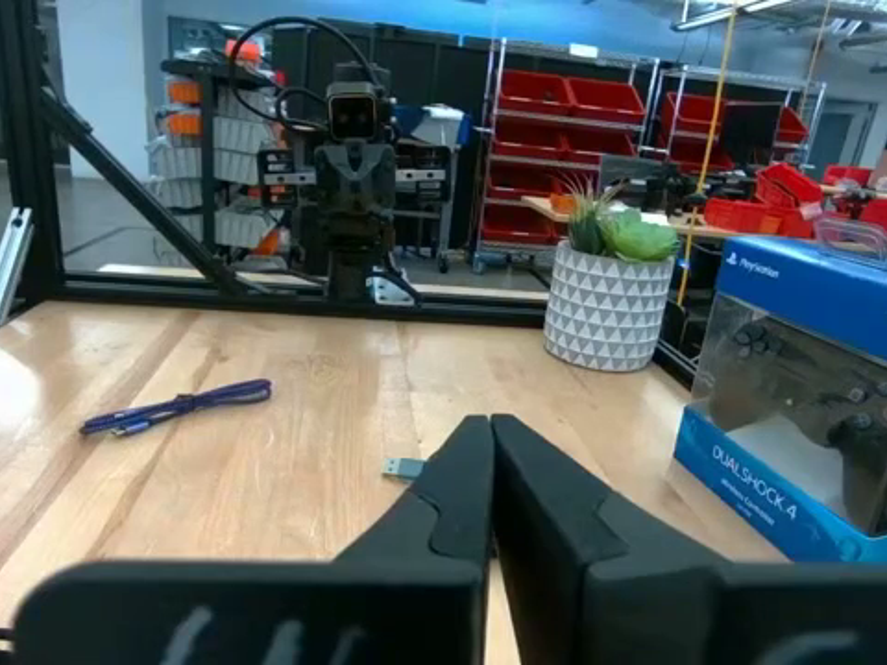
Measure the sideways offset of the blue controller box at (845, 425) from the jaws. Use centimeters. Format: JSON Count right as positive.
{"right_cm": 24}
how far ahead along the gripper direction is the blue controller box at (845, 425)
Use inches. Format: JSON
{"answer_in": 8}
